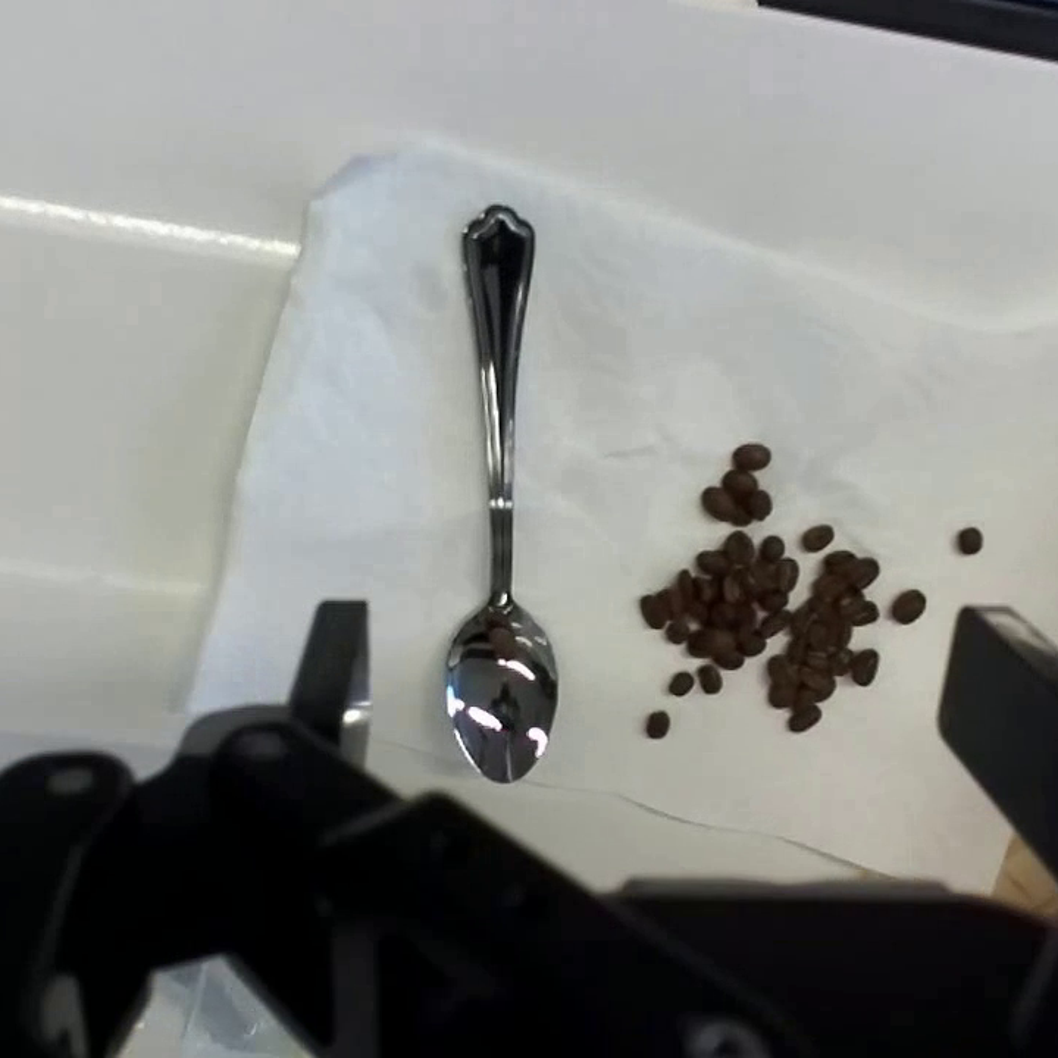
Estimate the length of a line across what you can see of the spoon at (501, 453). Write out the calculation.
Real size: about 17.4 cm
Endpoints: (501, 206), (501, 781)
Size in pixels = 781 - 206 = 575 px
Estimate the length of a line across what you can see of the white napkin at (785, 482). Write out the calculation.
Real size: about 18.3 cm
Endpoints: (715, 825), (828, 279)
Size in pixels = sqrt((828 - 715)^2 + (825 - 279)^2) = 558 px
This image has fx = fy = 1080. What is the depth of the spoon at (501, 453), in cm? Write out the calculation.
Depth = focal length * real size / size in pixels = 1080 * 17.4 / 575 = 32.7 cm
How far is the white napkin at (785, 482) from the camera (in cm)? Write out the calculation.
Depth = focal length * real size / size in pixels = 1080 * 18.3 / 558 = 35.4 cm
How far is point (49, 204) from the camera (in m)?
0.28
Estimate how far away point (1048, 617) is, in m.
0.35
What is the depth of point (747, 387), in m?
0.31
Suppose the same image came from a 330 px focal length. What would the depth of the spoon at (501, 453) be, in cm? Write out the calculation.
Depth = focal length * real size / size in pixels = 330 * 17.4 / 575 = 10.0 cm
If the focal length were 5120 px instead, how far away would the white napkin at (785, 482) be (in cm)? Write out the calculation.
Depth = focal length * real size / size in pixels = 5120 * 18.3 / 558 = 167.9 cm
